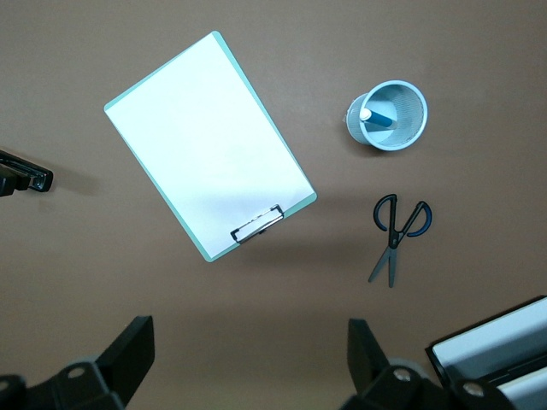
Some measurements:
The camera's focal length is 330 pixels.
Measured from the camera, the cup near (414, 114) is 45.5 cm away.
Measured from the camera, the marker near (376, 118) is 44.8 cm away.
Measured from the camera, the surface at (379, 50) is 50.9 cm away.
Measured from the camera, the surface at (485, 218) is 55.6 cm away.
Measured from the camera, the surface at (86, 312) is 60.1 cm away.
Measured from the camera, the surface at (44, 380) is 63.3 cm away.
